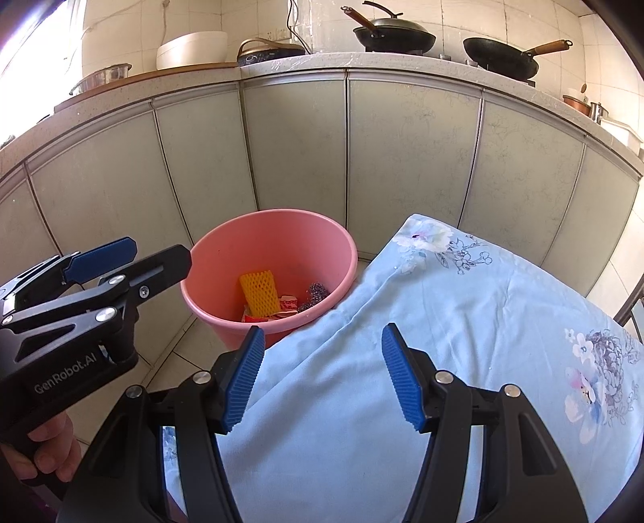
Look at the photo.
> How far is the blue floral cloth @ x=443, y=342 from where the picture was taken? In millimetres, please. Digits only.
208
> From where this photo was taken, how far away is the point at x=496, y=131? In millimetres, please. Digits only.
497
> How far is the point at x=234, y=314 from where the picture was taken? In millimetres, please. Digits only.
397
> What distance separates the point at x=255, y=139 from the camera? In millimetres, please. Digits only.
797
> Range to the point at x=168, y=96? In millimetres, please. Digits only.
436
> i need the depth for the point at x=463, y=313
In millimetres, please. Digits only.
230
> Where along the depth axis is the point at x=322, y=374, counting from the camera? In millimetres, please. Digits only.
189
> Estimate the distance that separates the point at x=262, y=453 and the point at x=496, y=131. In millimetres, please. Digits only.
829
